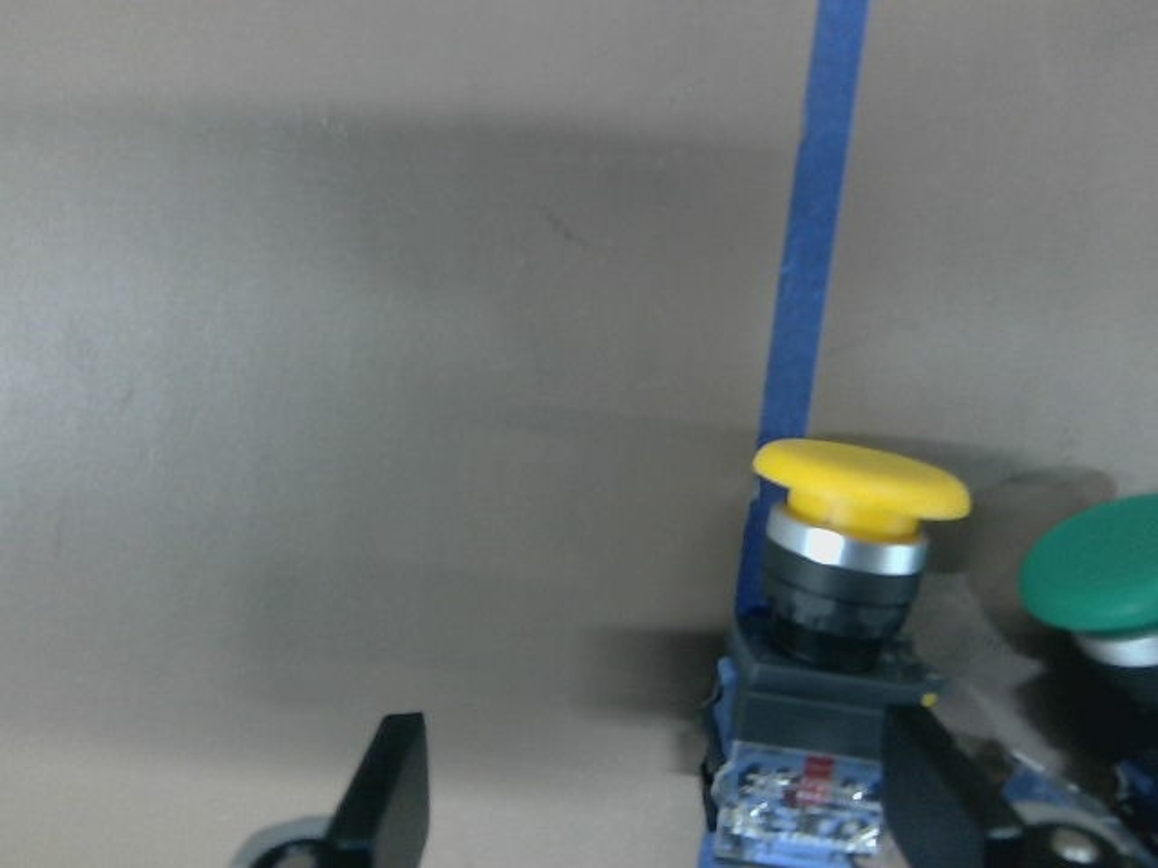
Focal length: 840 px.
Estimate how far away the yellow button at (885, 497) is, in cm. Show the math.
True span ~ 3.8 cm
Edges: (754, 469), (965, 514)
Span in pixels = sqrt((965 - 754)**2 + (514 - 469)**2) = 216 px
Depth = focal length * true span / span in pixels = 840 * 3.8 / 216 = 14.8 cm
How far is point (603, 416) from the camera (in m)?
0.18
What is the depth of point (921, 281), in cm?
17.6
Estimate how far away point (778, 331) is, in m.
0.18
